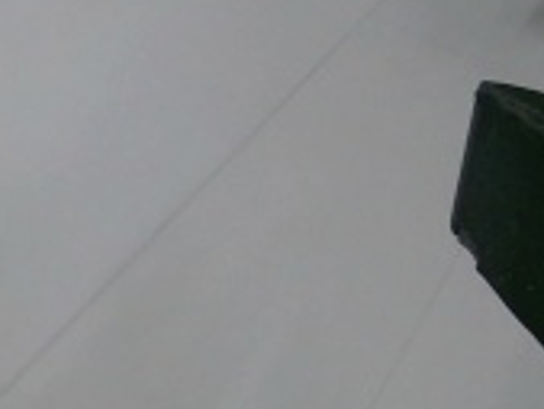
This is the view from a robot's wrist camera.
### Which of these is closer to the viewer: the spot at pixel (481, 4) or the spot at pixel (14, 352)?
the spot at pixel (14, 352)

### How far back from the lens is the spot at pixel (423, 46)? Measure in cm. No need to be exact.
35 cm

### Please tell me the depth of the spot at pixel (368, 88) as seen from the camera. Measure in cm. No need to be exact.
32 cm

### Does the spot at pixel (452, 75) lie farther from the camera than the spot at pixel (130, 285)? Answer yes or no.
yes

### Checking: how far is the spot at pixel (481, 394) from my camera right now? Measure in cm. No need to be exact.
23 cm

